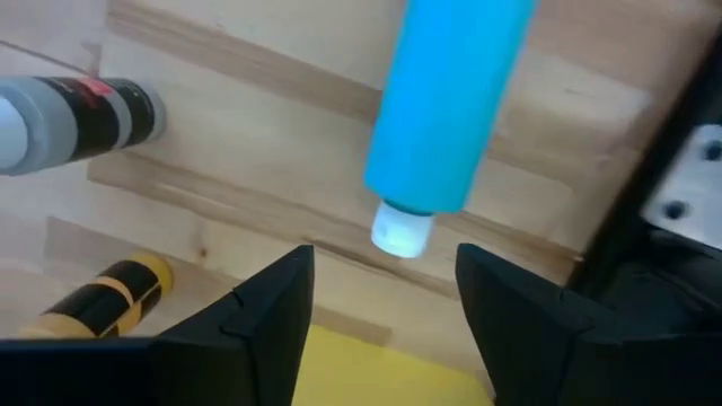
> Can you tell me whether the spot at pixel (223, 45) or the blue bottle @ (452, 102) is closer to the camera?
Out of the spot at pixel (223, 45) and the blue bottle @ (452, 102), closest to the camera is the blue bottle @ (452, 102).
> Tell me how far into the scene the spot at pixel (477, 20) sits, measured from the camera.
The range from the camera to the spot at pixel (477, 20) is 0.132 m.
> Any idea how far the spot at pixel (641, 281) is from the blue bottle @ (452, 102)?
Going straight from the spot at pixel (641, 281) to the blue bottle @ (452, 102) covers 0.117 m.
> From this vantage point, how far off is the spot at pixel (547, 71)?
The spot at pixel (547, 71) sits 0.177 m from the camera.
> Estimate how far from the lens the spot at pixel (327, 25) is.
Looking through the camera, the spot at pixel (327, 25) is about 0.176 m away.
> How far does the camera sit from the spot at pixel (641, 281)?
In this image, the depth of the spot at pixel (641, 281) is roughly 0.161 m.
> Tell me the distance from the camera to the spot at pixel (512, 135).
The z-distance from the camera to the spot at pixel (512, 135) is 0.188 m.
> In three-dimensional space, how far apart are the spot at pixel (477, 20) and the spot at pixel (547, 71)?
A straight line from the spot at pixel (477, 20) to the spot at pixel (547, 71) would be 0.067 m long.
